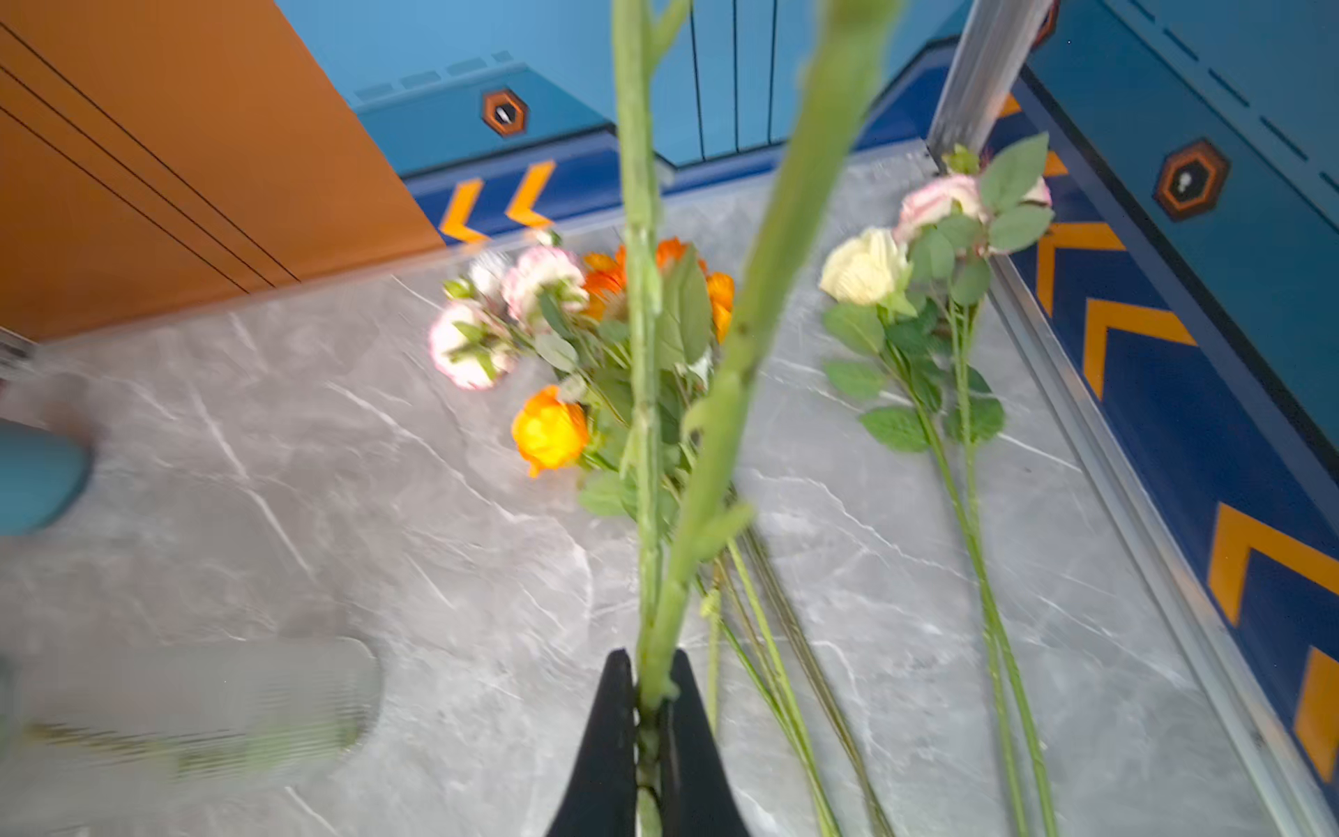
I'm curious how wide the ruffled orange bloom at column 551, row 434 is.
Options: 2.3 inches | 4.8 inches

2.3 inches

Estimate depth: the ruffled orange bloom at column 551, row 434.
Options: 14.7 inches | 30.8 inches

14.7 inches

